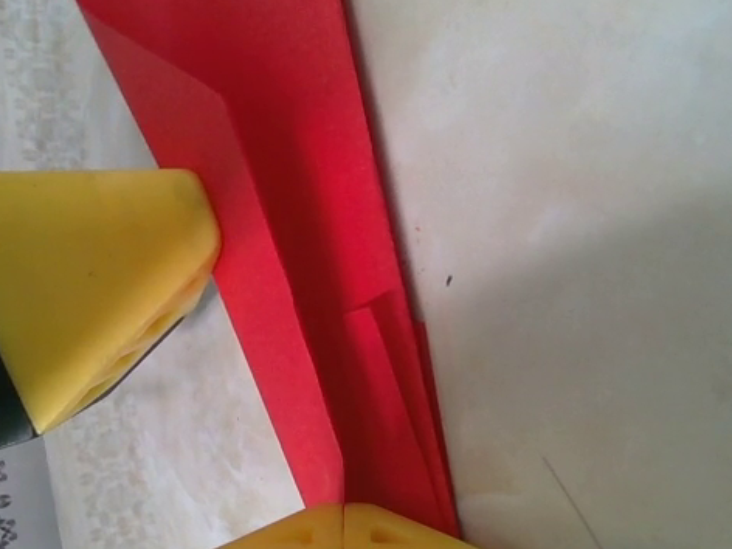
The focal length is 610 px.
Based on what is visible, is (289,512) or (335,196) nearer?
(335,196)

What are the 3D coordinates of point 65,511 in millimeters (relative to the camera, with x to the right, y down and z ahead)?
(-238, 188, 464)

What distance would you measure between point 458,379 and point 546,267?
0.068 ft

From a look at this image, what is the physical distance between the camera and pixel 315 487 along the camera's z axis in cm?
11.1

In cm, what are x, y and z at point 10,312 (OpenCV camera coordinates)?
(-6.0, 0.6, 9.9)

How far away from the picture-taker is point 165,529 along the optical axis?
0.212 meters

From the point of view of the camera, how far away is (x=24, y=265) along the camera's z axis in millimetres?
100

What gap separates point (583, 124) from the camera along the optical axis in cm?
6.2

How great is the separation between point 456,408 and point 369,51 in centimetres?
5.2

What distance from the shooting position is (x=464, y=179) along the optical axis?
0.076m

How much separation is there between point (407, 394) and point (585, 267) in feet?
0.109

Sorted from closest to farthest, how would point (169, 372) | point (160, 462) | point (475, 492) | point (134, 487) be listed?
point (475, 492) < point (169, 372) < point (160, 462) < point (134, 487)

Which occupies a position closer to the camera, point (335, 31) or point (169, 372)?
point (335, 31)

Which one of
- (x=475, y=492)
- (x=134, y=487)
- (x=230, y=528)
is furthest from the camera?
(x=134, y=487)

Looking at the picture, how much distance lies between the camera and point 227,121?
0.113m

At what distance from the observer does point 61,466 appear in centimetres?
44.5

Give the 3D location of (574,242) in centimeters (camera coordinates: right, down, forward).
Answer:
(2.2, -0.3, 6.4)

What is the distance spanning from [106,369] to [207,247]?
0.030 metres

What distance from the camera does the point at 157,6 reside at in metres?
0.139

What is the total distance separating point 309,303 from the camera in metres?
0.102

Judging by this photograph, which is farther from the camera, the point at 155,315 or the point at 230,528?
the point at 230,528

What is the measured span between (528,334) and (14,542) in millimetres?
649
